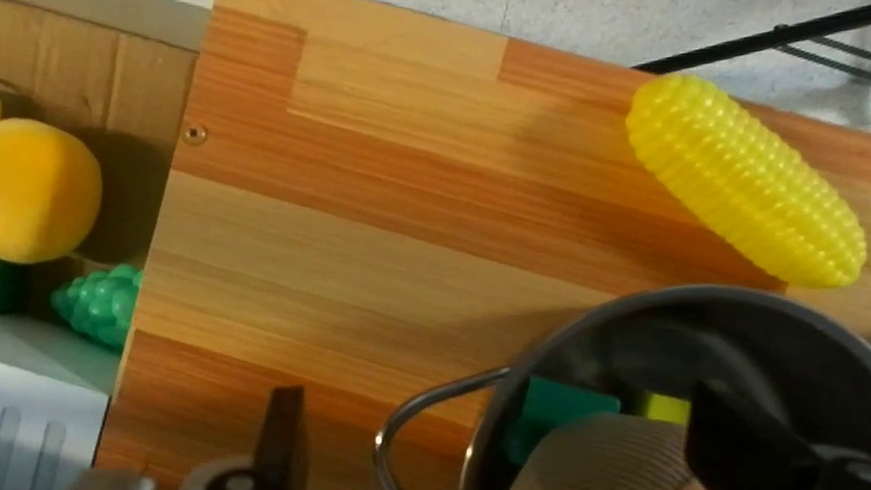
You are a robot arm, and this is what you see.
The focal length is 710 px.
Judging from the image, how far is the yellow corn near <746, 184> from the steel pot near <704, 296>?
roughly 4.3 cm
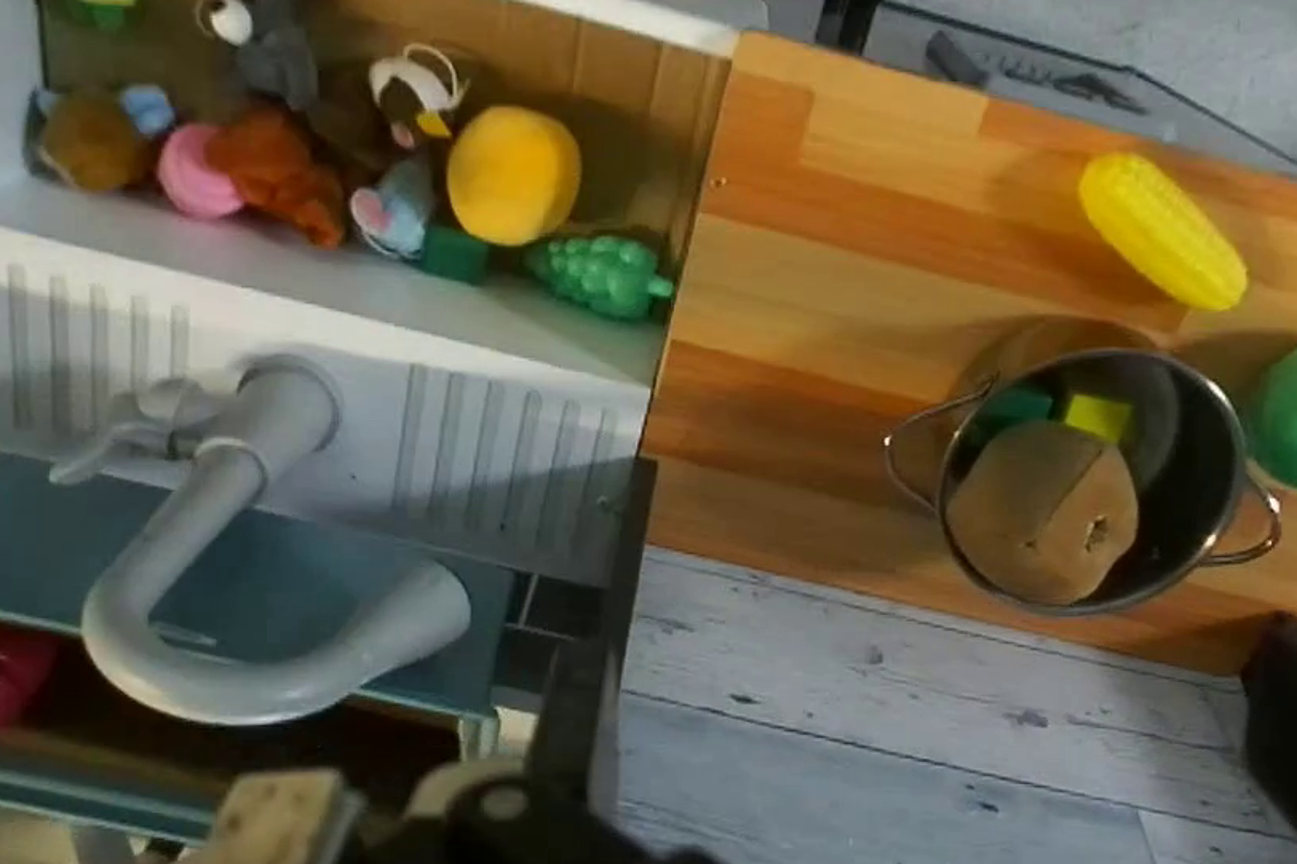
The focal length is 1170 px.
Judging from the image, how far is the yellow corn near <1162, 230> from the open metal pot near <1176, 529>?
roughly 13.6 cm
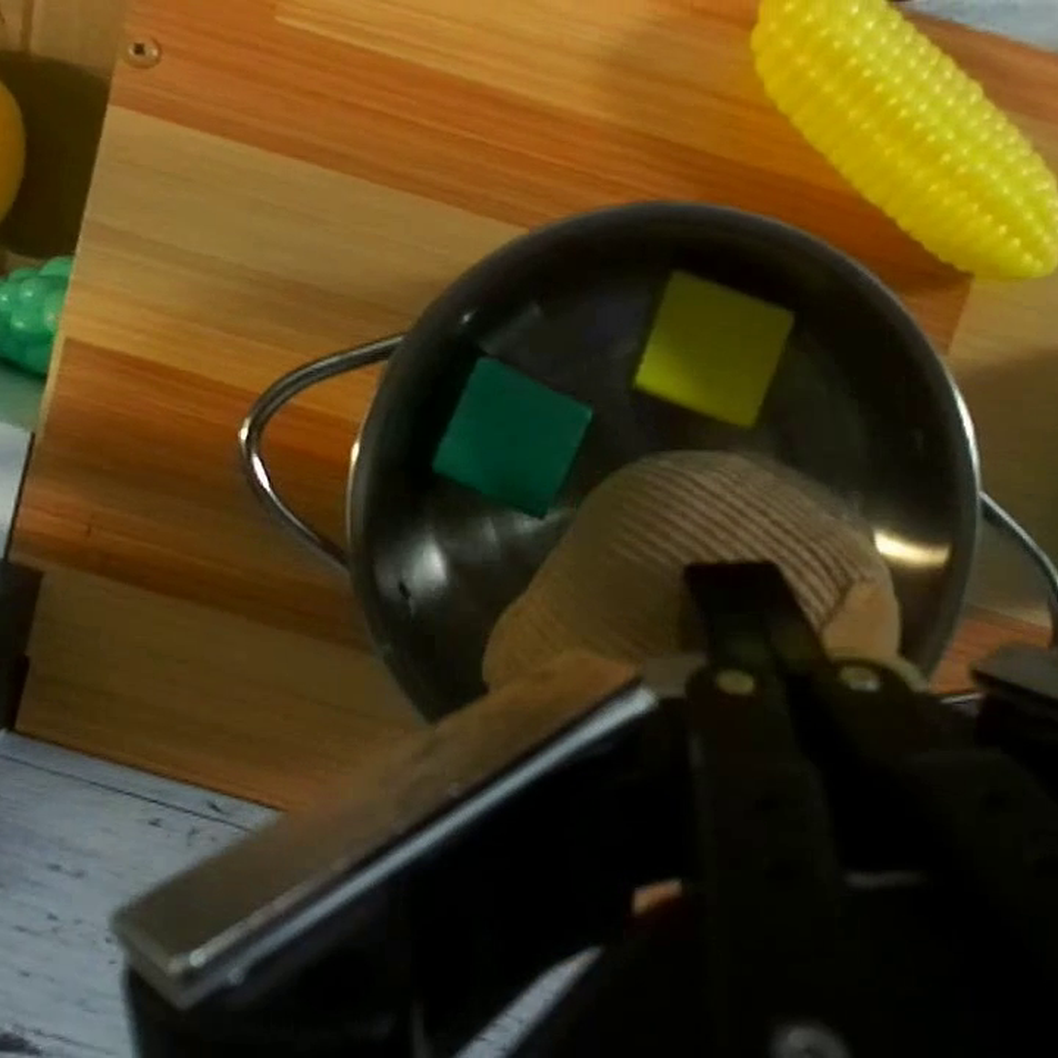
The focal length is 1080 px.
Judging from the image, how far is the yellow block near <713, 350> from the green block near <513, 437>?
roughly 4.7 cm
